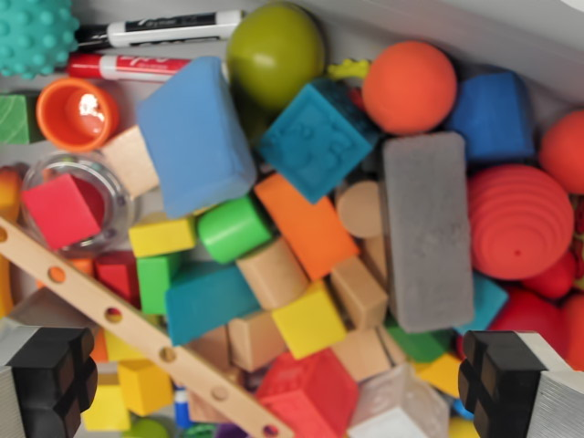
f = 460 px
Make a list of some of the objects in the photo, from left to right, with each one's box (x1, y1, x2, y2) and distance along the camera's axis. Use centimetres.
- teal spiky ball: [0, 0, 79, 79], 29.3 cm
- wooden strip with holes: [0, 217, 294, 438], 34.4 cm
- orange cup: [36, 78, 119, 152], 35.1 cm
- orange rectangular block: [36, 258, 94, 289], 36.3 cm
- orange rectangular block: [90, 328, 109, 363], 38.0 cm
- teal textured cube: [137, 253, 182, 315], 34.4 cm
- teal textured cube: [166, 263, 261, 345], 35.4 cm
- orange rectangular block: [186, 326, 231, 371], 38.3 cm
- orange rectangular block: [187, 367, 244, 423], 39.6 cm
- green cylinder block: [198, 195, 272, 264], 34.3 cm
- orange rectangular block: [255, 173, 360, 280], 35.9 cm
- teal textured cube: [259, 78, 381, 203], 28.3 cm
- orange rectangular block: [331, 328, 392, 382], 38.5 cm
- orange rectangular block: [331, 256, 389, 330], 33.4 cm
- orange ball: [363, 41, 457, 135], 28.3 cm
- gray rectangular block: [381, 132, 474, 332], 30.1 cm
- orange ball: [539, 110, 584, 194], 31.9 cm

